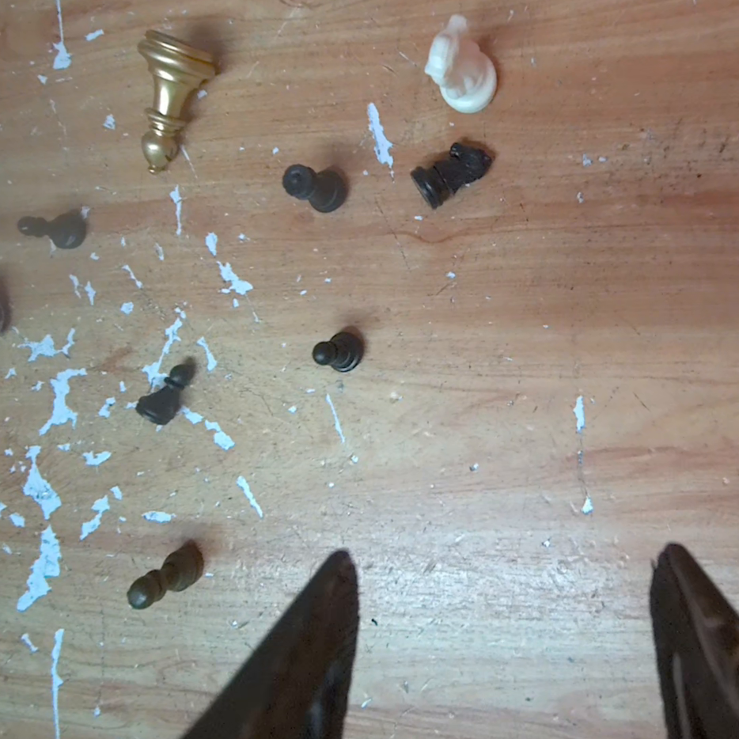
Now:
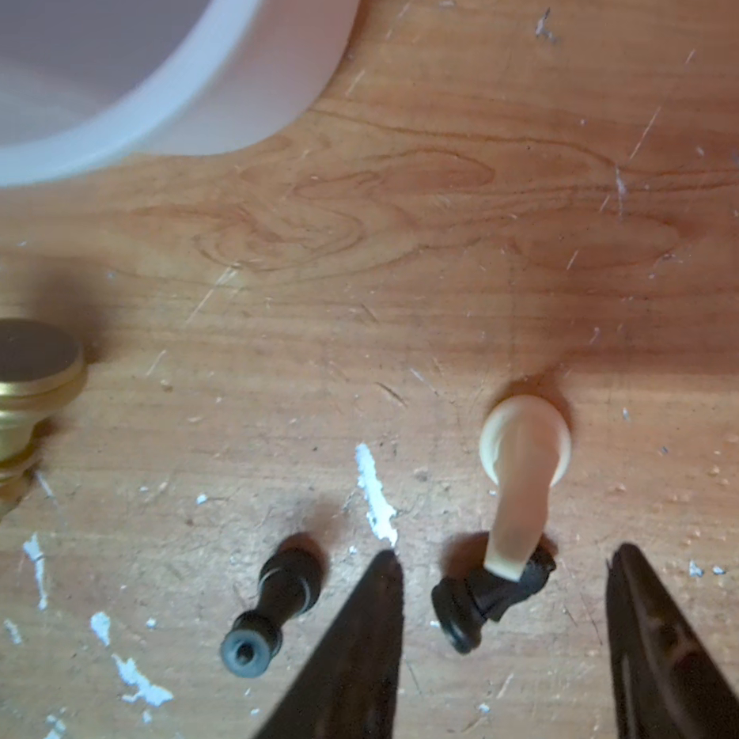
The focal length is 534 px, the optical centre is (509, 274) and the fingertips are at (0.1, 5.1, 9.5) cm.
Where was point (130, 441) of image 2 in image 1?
[235, 119]
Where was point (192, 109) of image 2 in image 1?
out of view
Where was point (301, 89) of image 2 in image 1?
out of view
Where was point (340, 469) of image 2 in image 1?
[358, 121]
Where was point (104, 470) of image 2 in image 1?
[219, 139]
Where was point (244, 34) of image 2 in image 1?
out of view
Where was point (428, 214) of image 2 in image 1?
out of view
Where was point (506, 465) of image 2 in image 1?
[457, 94]
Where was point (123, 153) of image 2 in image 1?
out of view
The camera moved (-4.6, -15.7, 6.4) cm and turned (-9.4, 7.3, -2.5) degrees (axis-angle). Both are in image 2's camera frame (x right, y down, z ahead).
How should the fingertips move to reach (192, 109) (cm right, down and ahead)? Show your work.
Match in image 1: out of view, so can't triangulate
Estimated depth ≈ 8.1 cm
Right of the camera ≈ -4.8 cm
Down from the camera ≈ -2.3 cm
From the fingertips = (right, down, depth) − fingertips = (-4.8, -2.3, 8.1) − (0.1, 5.1, 9.5) = (-4.9, -7.4, -1.4) cm
If I closed now, would that point be between the fingertips? no
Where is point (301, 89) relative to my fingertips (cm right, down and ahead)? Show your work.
Match in image 1: out of view, so can't triangulate
Estimated depth ≈ 12.2 cm
Right of the camera ≈ -4.8 cm
Down from the camera ≈ -3.9 cm
From the fingertips = (right, down, depth) − fingertips = (-4.8, -3.9, 12.2) − (0.1, 5.1, 9.5) = (-4.9, -9.0, 2.7) cm
If I closed now, would that point be between the fingertips? no
